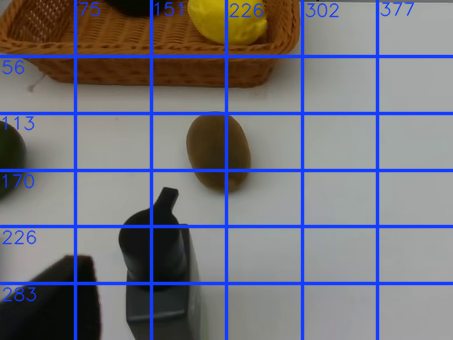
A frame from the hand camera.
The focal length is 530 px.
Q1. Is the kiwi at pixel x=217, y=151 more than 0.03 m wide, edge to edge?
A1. Yep

